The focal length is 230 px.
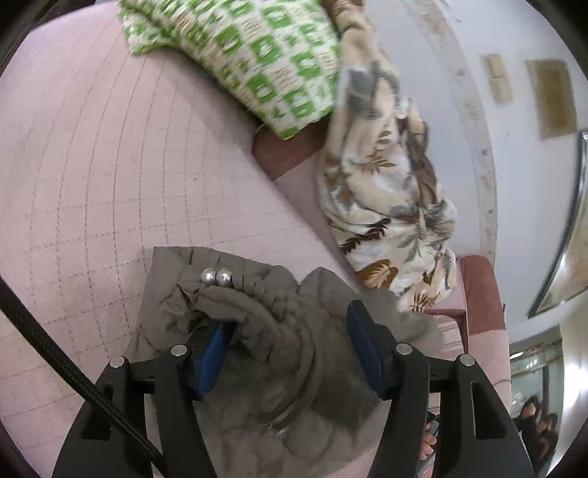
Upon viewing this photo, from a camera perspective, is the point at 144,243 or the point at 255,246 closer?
the point at 144,243

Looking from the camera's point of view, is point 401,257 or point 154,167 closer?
point 154,167

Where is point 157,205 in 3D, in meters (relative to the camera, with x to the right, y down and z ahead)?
(-0.164, -0.050, 0.239)

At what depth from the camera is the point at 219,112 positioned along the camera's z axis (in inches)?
13.58

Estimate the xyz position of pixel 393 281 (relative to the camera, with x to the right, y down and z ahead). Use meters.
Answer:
(0.297, 0.101, 0.622)

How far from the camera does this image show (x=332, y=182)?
0.421m

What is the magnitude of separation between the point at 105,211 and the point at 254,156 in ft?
1.069

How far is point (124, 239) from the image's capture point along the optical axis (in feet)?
0.642

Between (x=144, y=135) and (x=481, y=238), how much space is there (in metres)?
1.268

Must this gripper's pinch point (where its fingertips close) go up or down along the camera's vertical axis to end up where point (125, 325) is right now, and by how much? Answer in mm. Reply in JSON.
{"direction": "down", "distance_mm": 45}

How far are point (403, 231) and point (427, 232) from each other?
24.8 cm

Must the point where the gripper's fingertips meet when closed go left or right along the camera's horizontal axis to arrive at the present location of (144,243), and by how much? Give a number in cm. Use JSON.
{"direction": "left", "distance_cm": 16.6}

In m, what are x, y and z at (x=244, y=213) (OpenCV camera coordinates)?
(-0.079, -0.055, 0.367)

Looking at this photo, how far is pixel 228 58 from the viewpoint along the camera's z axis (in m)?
0.236

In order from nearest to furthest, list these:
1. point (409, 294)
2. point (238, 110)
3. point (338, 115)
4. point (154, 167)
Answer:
point (154, 167) < point (338, 115) < point (238, 110) < point (409, 294)

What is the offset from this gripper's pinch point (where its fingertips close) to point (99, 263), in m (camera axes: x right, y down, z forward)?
(-0.194, -0.018, 0.036)

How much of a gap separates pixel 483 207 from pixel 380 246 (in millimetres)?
612

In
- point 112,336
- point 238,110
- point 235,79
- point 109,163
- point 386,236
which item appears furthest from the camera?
point 386,236

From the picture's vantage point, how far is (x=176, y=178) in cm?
26.7

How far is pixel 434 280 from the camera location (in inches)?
29.75

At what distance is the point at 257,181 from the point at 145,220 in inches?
9.43

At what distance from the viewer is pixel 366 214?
1.618 feet

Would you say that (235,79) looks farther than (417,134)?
No

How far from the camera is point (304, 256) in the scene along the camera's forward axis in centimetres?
48.7

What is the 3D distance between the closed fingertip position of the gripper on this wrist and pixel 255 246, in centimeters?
24.9

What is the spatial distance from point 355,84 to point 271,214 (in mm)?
282

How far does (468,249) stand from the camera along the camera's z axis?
2.921 feet
